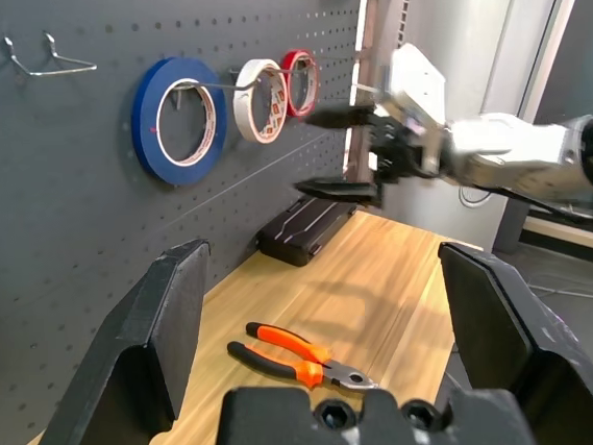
more distant of the spot at pixel (x=76, y=23) / the spot at pixel (x=280, y=292)	The spot at pixel (x=280, y=292).
the spot at pixel (x=1, y=214) or the spot at pixel (x=176, y=402) in front	The spot at pixel (x=176, y=402).
distance camera to the spot at pixel (x=352, y=217)	71 centimetres.
